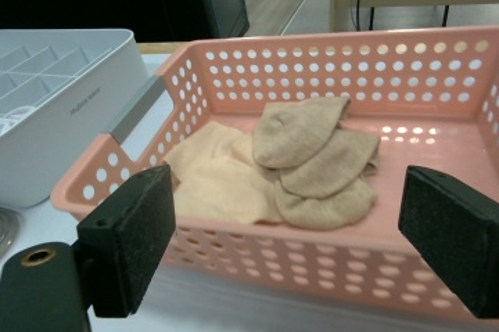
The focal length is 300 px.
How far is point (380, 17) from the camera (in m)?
2.051
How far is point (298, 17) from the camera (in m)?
2.258
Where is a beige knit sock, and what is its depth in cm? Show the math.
Location: (297, 125)
Opposite edges: (254, 137), (334, 129)
Span in the image = √((334 − 254)² + (137 − 129)²) = 80 px
Real span ≈ 6.8 cm
Depth = focal length × real span ÷ span in the image = 300 × 6.8 ÷ 80 = 25.5 cm
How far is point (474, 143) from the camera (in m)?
0.258
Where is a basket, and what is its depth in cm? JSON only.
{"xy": [440, 85], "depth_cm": 26.9}
